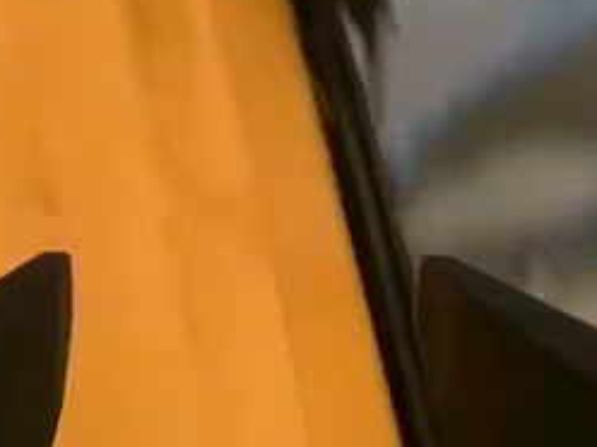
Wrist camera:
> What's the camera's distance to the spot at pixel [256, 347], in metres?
0.375
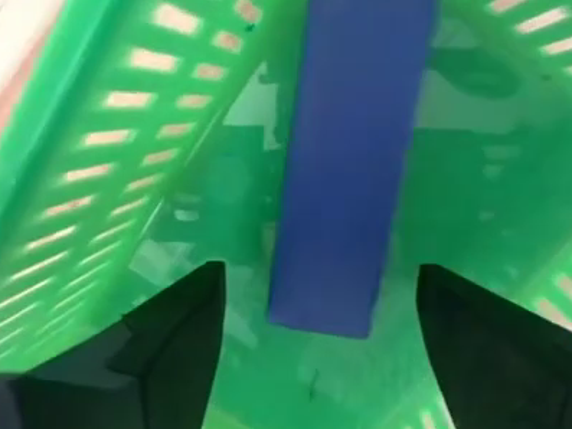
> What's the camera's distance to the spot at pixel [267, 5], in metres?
0.102
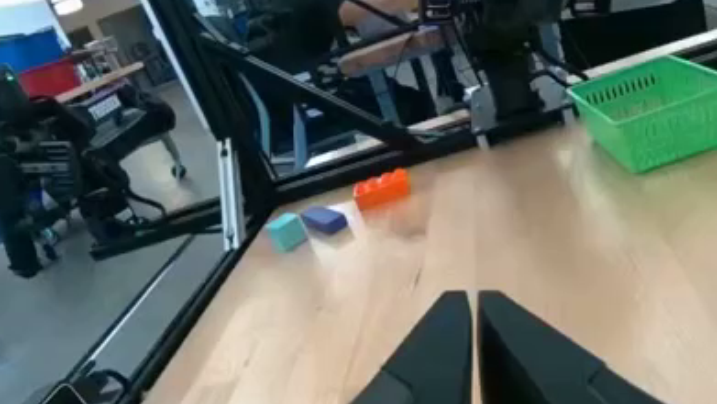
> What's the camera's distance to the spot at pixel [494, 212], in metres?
0.534
